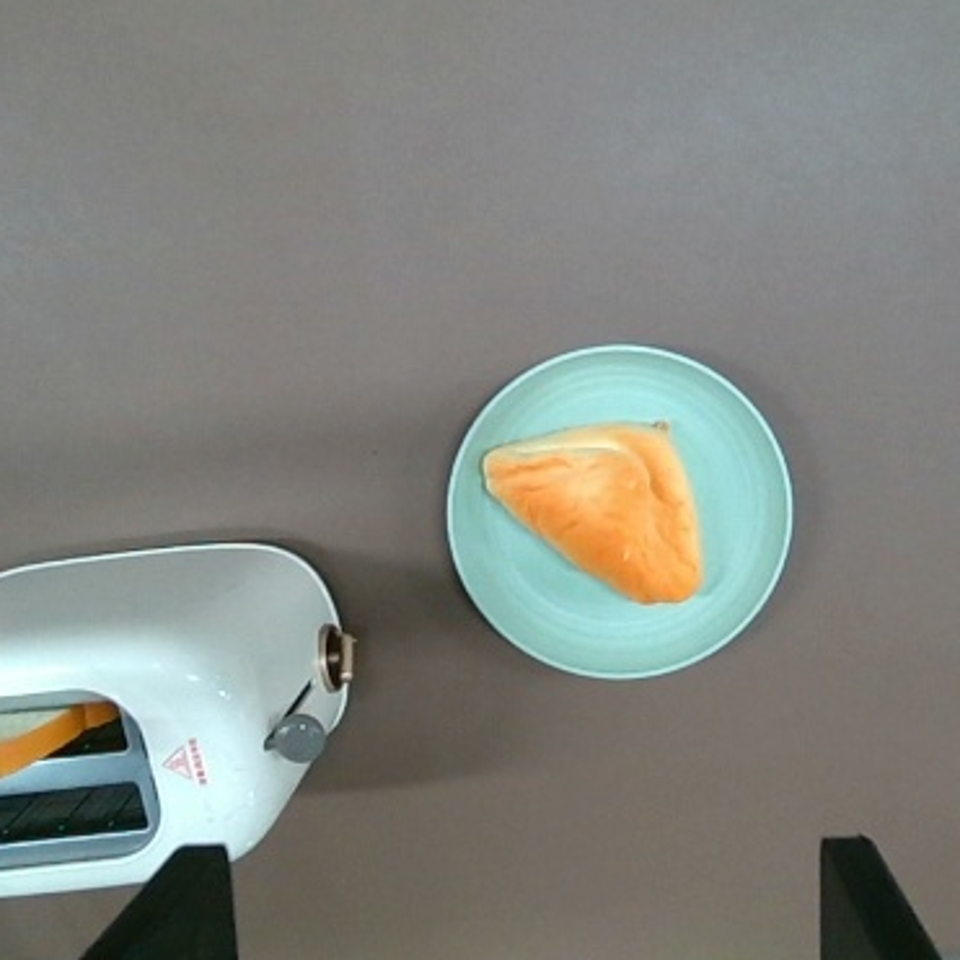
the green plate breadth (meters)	0.20
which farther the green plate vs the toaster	green plate
